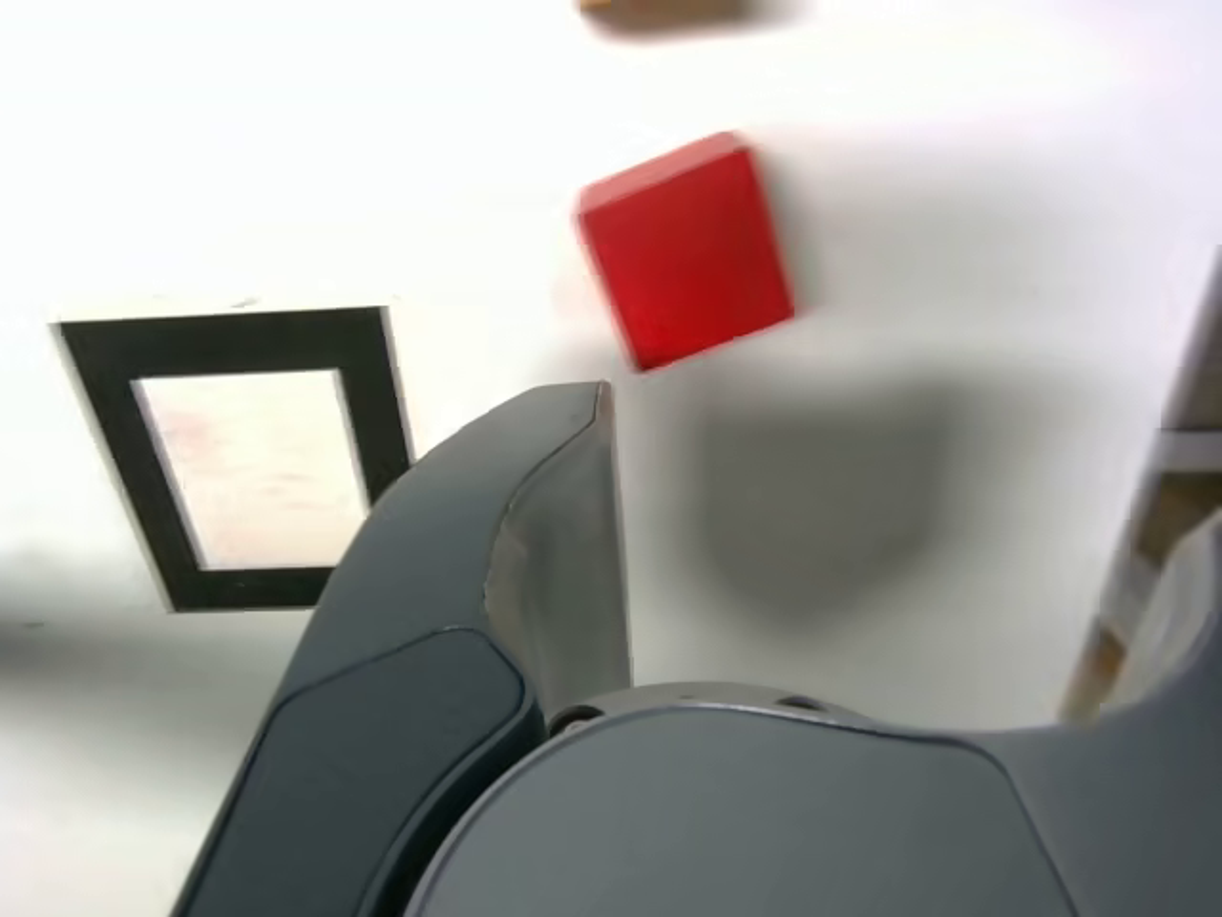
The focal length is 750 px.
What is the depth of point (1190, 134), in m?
0.19
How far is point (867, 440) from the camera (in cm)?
22.7
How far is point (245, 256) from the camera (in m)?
0.20
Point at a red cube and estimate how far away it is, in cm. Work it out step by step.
Location: (680, 239)
Edges: (602, 282), (771, 219)
Span in pixels = sqrt((771 - 602)**2 + (282 - 219)**2) = 180 px
Physical span ~ 3.9 cm
Depth = focal length * physical span / span in pixels = 750 * 3.9 / 180 = 16.2 cm
